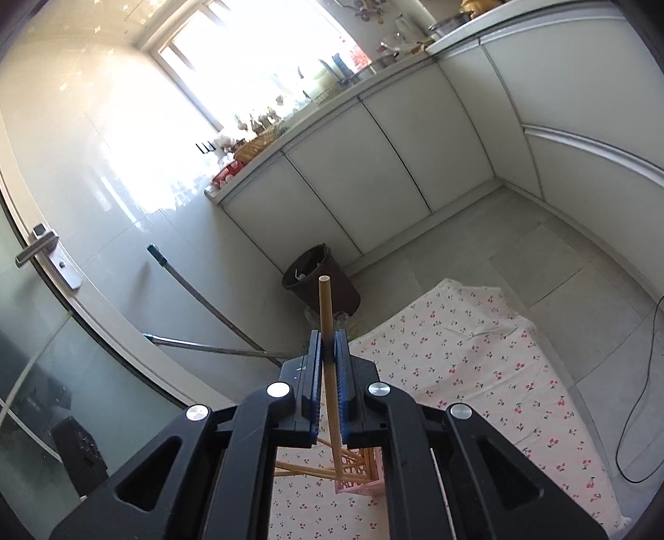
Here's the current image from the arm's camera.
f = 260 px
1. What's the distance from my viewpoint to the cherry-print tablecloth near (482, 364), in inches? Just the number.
15.1
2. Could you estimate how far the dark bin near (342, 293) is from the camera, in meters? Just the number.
1.109
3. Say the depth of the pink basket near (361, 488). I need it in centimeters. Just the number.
26.3
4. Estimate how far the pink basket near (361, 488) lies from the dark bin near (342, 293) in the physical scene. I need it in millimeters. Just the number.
869
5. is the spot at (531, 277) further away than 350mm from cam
yes
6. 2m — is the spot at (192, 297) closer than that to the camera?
yes
